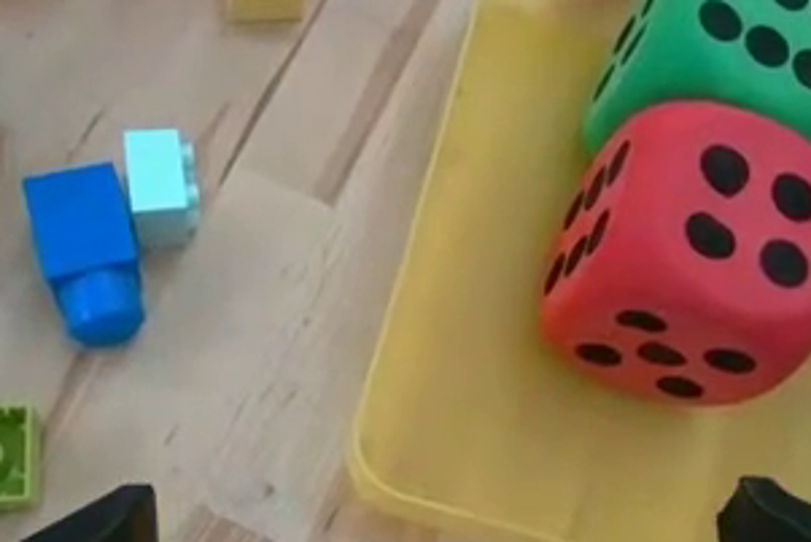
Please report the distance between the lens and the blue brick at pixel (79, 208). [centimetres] 29.9 cm.
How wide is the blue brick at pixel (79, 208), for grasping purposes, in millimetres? 32 mm.
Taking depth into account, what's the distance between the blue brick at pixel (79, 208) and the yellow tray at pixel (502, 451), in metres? 0.176 m.
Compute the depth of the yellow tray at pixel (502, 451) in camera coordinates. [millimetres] 331 mm.
